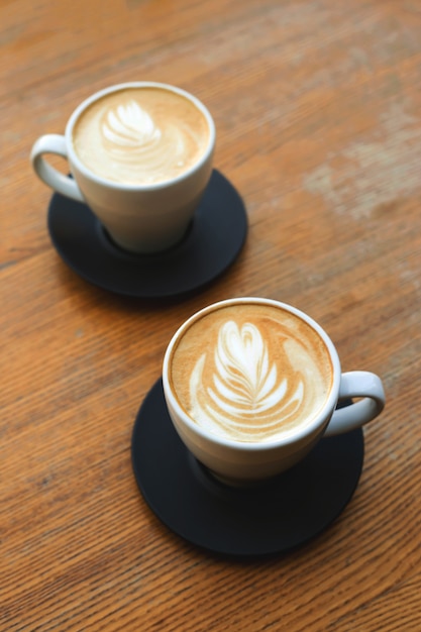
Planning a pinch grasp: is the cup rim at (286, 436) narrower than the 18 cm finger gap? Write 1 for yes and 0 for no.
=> 1
